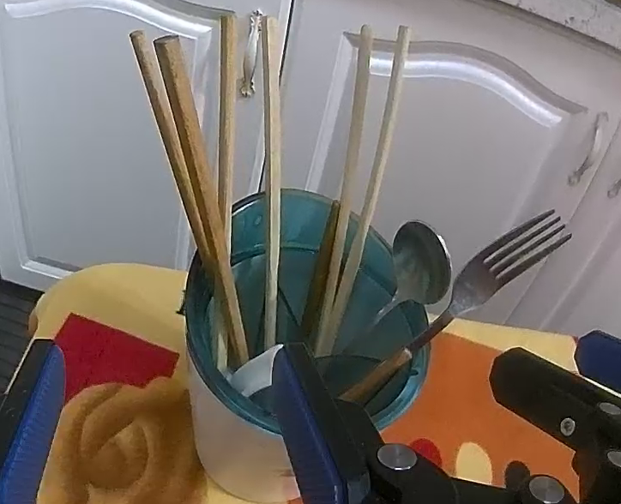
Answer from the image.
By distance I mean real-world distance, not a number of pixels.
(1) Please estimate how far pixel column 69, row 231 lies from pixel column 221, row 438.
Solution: around 66.5 centimeters
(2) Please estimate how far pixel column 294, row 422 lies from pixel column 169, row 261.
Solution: around 73.8 centimeters
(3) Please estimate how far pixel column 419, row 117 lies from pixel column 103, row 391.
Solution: around 47.5 centimeters
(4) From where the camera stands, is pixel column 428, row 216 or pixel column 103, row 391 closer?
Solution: pixel column 103, row 391
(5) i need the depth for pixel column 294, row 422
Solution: around 10.4 centimeters
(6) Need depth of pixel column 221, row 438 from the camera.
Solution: around 23.7 centimeters
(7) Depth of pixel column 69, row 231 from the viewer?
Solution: around 79.0 centimeters
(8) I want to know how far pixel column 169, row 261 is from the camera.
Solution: around 80.8 centimeters
